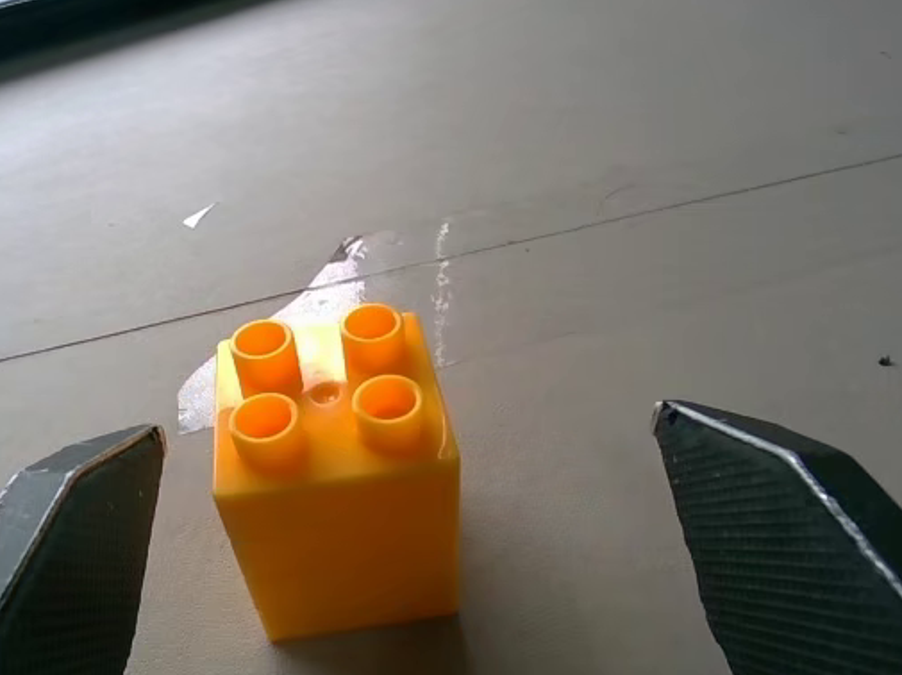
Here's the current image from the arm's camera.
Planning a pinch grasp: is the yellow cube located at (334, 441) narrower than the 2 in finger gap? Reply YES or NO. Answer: YES
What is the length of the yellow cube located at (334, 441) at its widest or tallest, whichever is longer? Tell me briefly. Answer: Measured end to end, the yellow cube located at (334, 441) is approximately 1.9 in.
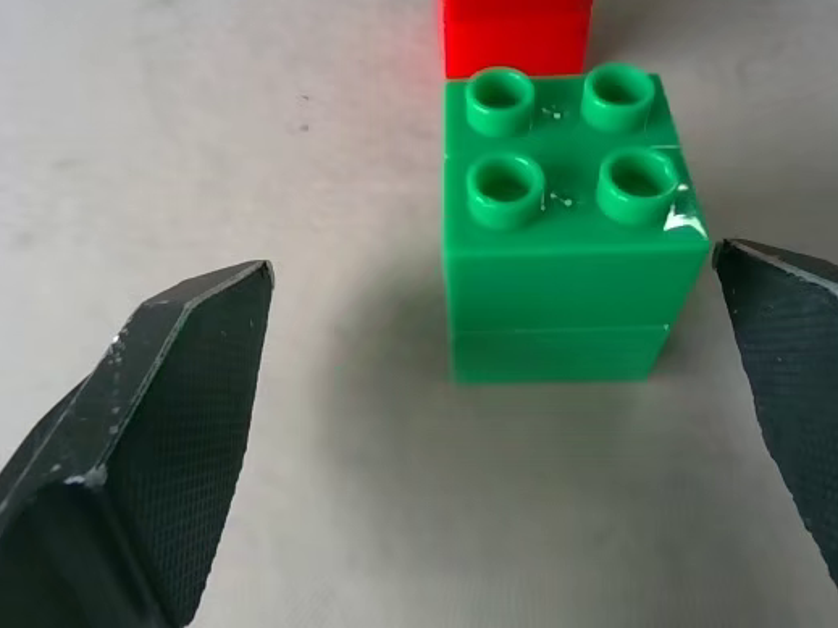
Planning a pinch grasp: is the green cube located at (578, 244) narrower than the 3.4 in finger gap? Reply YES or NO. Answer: YES
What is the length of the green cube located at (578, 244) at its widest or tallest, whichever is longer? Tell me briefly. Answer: Measured end to end, the green cube located at (578, 244) is approximately 2.1 in.
